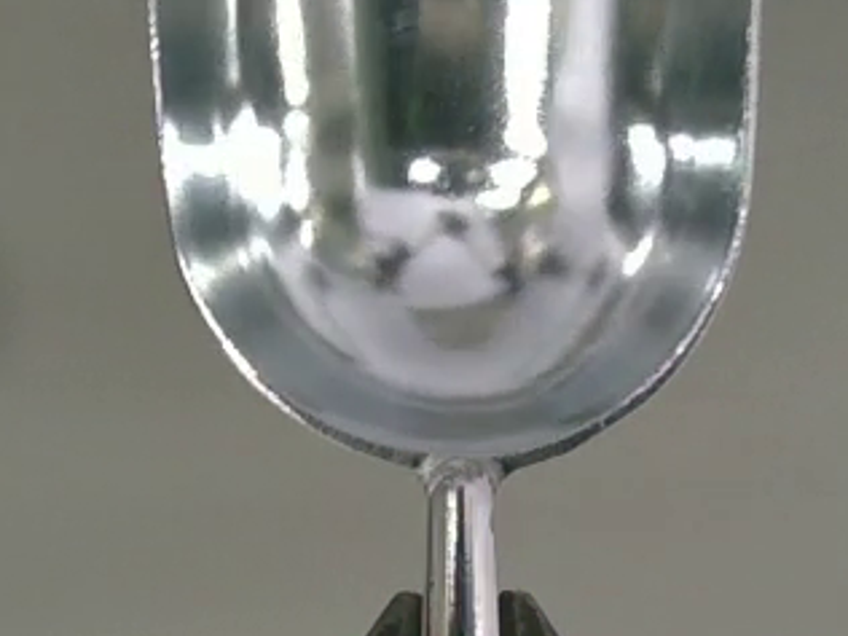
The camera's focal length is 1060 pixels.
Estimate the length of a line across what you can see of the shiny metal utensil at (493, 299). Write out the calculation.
True span ≈ 5.2 cm
Edge pixels: (197, 299), (717, 299)
Span in the image = 717 − 197 = 520 px
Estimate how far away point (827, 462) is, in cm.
45.9
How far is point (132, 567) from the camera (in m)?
0.381
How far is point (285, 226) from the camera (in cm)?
10.1
